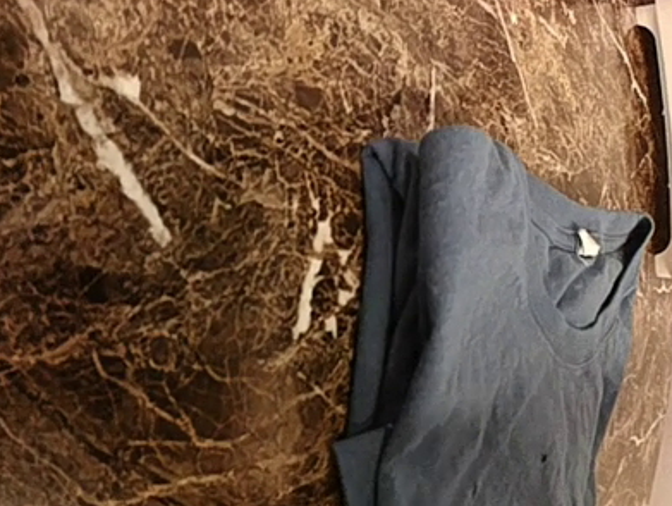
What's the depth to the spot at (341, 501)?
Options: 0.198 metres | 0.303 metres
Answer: 0.198 metres
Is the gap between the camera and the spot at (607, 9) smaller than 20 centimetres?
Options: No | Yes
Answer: No
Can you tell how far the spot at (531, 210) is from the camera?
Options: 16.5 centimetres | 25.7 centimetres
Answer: 25.7 centimetres
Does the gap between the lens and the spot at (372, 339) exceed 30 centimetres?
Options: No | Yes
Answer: No
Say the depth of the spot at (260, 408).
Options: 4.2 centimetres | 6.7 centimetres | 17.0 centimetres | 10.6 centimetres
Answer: 17.0 centimetres
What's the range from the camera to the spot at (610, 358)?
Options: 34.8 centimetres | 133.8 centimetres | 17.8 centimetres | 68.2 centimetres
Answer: 34.8 centimetres
